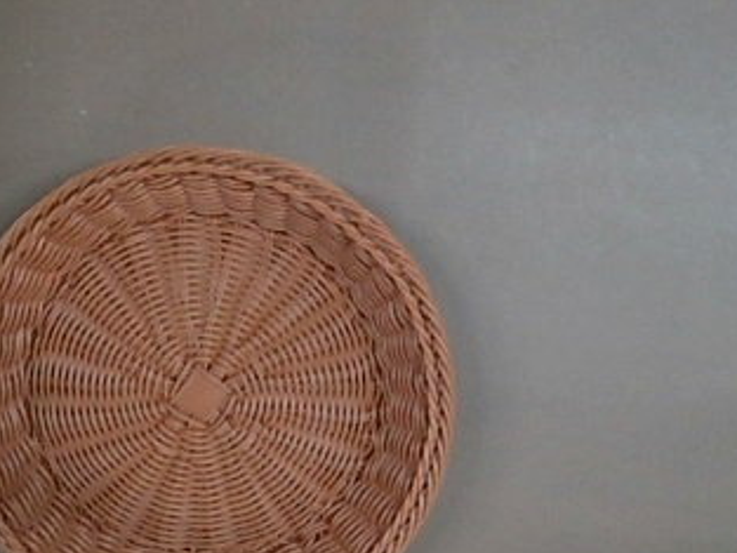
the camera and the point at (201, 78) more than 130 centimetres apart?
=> No.
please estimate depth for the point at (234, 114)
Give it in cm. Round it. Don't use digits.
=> Fifty-five centimetres.
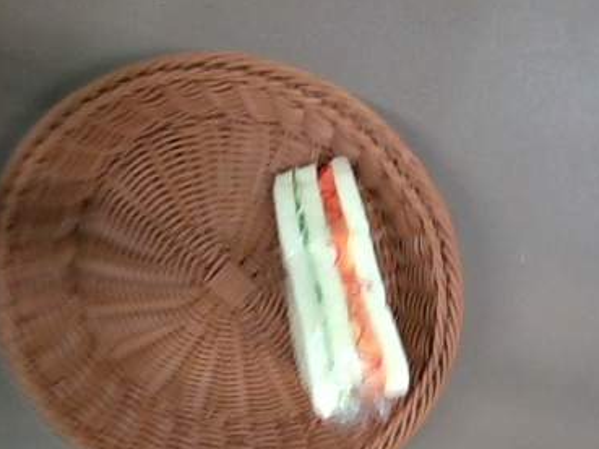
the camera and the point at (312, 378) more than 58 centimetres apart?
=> No.
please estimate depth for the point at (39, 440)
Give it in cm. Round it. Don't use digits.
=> Forty-eight centimetres.
